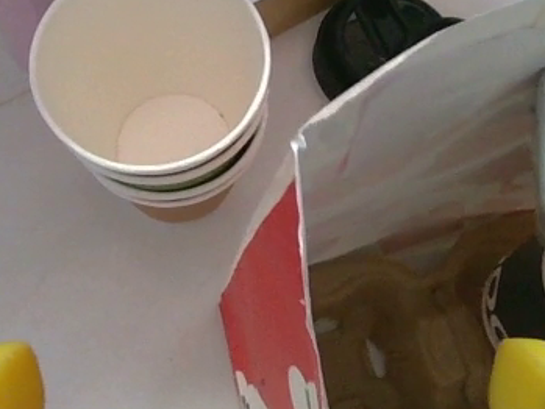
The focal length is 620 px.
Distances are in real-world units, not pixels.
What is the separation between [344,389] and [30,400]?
0.27 m

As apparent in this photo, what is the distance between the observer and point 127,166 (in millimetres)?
210

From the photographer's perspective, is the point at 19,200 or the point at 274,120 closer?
the point at 19,200

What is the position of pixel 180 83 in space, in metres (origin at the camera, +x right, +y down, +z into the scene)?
(-0.048, -0.063, 0.315)

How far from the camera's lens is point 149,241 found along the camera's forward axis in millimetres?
354

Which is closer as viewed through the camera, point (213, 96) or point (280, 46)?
point (213, 96)

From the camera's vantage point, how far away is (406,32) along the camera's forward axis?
36.5 cm

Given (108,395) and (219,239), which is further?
(219,239)

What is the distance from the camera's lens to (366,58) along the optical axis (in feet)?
1.19

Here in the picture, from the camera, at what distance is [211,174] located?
0.816 feet

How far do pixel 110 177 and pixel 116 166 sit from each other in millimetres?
16

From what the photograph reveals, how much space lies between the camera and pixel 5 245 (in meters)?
0.35

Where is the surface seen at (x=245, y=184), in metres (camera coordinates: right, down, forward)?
(-0.016, -0.012, 0.368)

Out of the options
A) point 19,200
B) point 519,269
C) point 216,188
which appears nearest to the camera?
point 519,269

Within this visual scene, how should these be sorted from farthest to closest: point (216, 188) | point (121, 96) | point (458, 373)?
1. point (458, 373)
2. point (121, 96)
3. point (216, 188)

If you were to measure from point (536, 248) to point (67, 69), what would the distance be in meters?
0.19

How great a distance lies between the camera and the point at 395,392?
337 millimetres

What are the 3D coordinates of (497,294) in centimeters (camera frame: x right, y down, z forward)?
(9.2, 3.6, 25.7)

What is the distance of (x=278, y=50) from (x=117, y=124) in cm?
13.1

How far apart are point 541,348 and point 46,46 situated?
19.7cm

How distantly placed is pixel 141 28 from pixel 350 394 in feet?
0.71

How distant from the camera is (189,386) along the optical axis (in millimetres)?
337

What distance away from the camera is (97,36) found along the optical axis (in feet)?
0.82
